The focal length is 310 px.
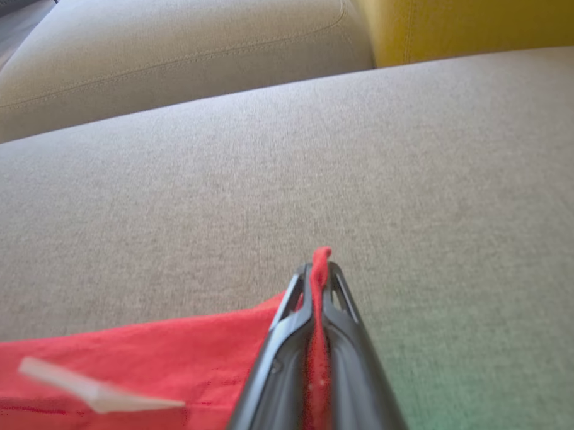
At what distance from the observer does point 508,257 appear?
0.127 m

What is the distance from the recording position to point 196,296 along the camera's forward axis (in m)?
0.140

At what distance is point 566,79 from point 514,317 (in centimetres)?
19.7

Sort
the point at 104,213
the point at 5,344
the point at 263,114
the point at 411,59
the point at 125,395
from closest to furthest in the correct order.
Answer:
the point at 125,395
the point at 5,344
the point at 104,213
the point at 263,114
the point at 411,59

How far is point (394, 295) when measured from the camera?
0.125m

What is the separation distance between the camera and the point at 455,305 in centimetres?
11.9

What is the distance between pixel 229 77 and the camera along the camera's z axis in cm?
42.3

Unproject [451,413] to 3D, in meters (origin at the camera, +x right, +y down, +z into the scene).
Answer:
(0.055, 0.066, 0.098)

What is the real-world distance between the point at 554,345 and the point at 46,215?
26.0 cm

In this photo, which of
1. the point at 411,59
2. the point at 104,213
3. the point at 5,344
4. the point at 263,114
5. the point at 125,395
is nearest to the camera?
the point at 125,395

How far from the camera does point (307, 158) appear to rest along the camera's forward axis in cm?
18.5

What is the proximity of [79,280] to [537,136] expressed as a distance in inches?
10.11

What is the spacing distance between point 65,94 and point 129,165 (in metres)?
0.314

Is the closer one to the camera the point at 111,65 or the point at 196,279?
the point at 196,279

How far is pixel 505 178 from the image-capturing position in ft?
0.503

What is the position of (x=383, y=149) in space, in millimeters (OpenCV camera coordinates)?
(57, -38, 180)

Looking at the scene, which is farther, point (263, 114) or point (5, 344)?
point (263, 114)

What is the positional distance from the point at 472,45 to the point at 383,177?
29.7 cm

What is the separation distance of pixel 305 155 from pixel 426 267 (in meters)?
0.095

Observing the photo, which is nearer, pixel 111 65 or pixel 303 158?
pixel 303 158

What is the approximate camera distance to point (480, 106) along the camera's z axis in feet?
0.638

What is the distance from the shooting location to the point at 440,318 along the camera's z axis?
117 mm

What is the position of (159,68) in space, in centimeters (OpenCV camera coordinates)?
(-16.2, -18.8, 41.5)
